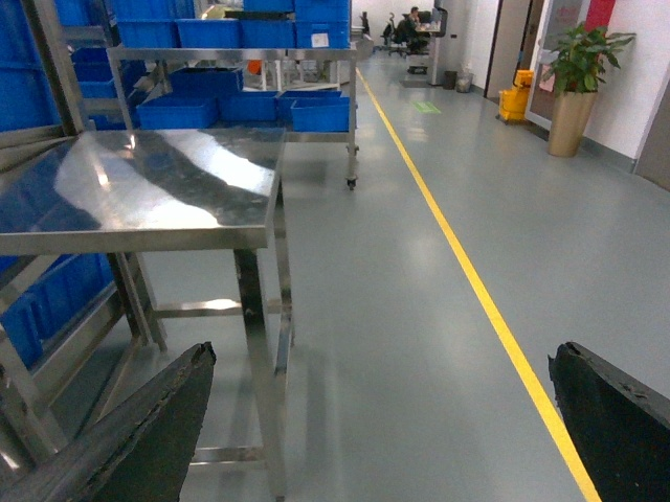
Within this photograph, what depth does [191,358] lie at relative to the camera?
9.0cm

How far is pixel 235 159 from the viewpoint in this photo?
927 mm

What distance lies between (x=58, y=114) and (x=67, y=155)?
0.279 metres

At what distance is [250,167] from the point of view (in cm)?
87.5

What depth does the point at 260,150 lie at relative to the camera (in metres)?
0.992

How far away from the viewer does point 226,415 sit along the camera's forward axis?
1284mm

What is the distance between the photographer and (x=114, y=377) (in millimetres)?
1313

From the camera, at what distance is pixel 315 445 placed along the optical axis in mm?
1201

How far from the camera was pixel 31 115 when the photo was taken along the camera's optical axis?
3.430 ft

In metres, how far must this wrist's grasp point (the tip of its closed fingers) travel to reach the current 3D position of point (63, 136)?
1.293

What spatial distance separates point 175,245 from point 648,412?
0.641m

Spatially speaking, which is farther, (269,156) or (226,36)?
(226,36)

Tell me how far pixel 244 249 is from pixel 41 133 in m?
0.760

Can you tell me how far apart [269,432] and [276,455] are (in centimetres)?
8.5

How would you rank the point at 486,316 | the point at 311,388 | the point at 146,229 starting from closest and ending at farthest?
the point at 146,229 < the point at 311,388 < the point at 486,316

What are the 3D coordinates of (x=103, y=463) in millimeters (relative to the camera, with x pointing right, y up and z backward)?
(-36, -31, -63)

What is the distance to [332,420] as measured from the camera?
50.00 inches

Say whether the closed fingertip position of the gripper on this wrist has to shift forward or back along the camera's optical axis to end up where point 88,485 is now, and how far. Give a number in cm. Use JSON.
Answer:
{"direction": "back", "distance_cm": 4.2}

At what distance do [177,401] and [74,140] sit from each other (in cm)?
122.7

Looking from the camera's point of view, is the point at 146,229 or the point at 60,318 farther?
the point at 60,318

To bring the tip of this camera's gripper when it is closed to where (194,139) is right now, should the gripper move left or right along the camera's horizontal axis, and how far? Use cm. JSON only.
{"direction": "left", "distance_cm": 38.8}

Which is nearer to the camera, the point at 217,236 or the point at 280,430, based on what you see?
the point at 217,236

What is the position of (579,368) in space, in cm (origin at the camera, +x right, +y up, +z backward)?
(5.1, -2.4, -9.1)

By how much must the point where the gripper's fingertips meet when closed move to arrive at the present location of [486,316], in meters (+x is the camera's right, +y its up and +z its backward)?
(0.577, -0.209, -1.624)

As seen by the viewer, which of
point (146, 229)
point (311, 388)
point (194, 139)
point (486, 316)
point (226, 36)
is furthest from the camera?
point (226, 36)

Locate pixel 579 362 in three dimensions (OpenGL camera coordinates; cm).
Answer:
(5.2, -2.3, -9.2)

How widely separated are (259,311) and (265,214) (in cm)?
16.9
